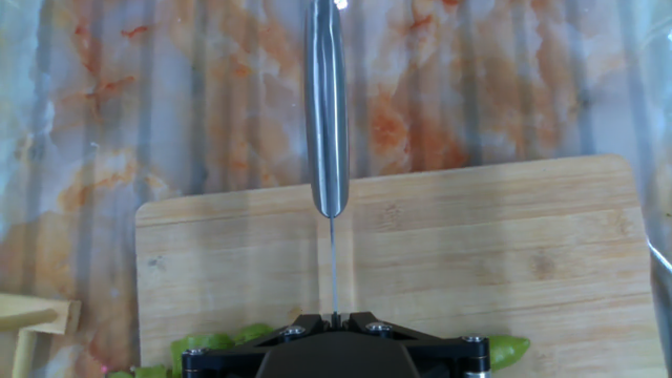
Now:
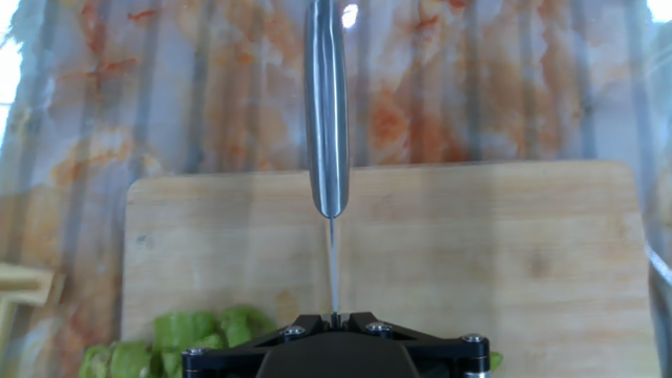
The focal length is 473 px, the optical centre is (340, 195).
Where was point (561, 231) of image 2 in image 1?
[563, 230]
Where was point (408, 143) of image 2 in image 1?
[409, 148]
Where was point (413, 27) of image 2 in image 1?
[407, 28]
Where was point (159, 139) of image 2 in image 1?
[161, 158]
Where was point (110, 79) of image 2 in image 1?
[108, 100]
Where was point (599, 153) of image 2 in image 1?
[597, 148]
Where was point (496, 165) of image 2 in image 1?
[497, 167]
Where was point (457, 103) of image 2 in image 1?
[455, 105]
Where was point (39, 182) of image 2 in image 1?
[47, 209]
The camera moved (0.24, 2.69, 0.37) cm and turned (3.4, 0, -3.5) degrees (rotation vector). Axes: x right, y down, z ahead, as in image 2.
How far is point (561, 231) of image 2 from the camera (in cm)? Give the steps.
Match in image 1: (563, 230)
Lens distortion: small
Without the rotation = (563, 230) rotated by (-3.4, 0, 3.5) degrees = (561, 272)
Parallax in y = 272 - 231 = 41 px
Pixels from centre = 272 - 195 = 77 px
Depth = (focal length * move down - pixels from centre * move ahead) / parallax = (473 * 2.69 - 77 * 0.37) / 41 = (1272.37 - 28.49) / 41 = 1243.88 / 41 = 30.3 cm
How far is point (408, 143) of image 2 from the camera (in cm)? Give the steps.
Match in image 1: (409, 148)
Lens distortion: small
Without the rotation = (409, 148) rotated by (-3.4, 0, 3.5) degrees = (411, 180)
Parallax in y = 180 - 143 = 37 px
Pixels from centre = 180 - 195 = -15 px
Depth = (focal length * move down - pixels from centre * move ahead) / parallax = (473 * 2.69 - (-15) * 0.37) / 37 = (1272.37 - (-5.55)) / 37 = 1277.92 / 37 = 34.5 cm
